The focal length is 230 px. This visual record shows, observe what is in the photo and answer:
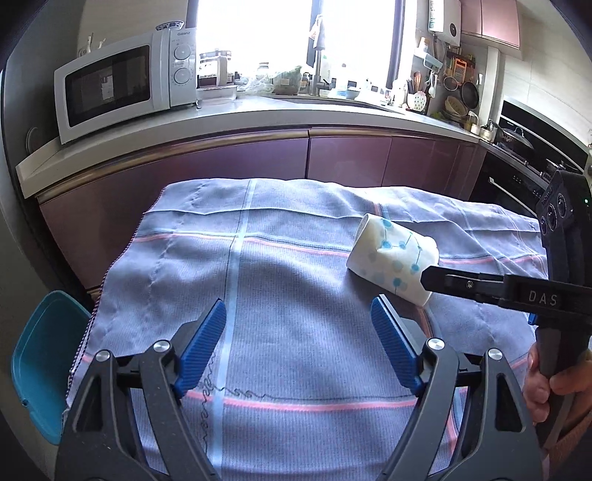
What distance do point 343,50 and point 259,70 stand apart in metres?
0.640

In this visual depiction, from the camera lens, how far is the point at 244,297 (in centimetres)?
17.5

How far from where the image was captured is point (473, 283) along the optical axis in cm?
11.6

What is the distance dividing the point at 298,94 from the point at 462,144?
1002 millimetres

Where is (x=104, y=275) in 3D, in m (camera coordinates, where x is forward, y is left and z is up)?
(0.442, 0.524, -0.099)

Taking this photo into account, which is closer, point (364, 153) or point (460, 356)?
point (460, 356)

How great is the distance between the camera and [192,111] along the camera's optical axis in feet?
1.478

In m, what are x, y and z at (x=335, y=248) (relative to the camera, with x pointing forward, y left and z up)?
(0.231, -0.038, -0.009)

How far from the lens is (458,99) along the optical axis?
133.3cm

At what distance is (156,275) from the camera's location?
17.1 centimetres

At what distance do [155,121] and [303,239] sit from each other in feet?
1.449

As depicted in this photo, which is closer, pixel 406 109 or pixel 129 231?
pixel 129 231

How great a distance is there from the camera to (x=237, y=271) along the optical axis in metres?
0.185

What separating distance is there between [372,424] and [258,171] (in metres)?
0.531

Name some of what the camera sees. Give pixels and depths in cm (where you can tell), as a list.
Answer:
- white microwave (122,85)
- purple counter (258,155): 50.7 cm
- teal bin (40,363)

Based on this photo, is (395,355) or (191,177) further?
(191,177)

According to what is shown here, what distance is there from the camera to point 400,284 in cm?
16.7

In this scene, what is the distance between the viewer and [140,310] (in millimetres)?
149
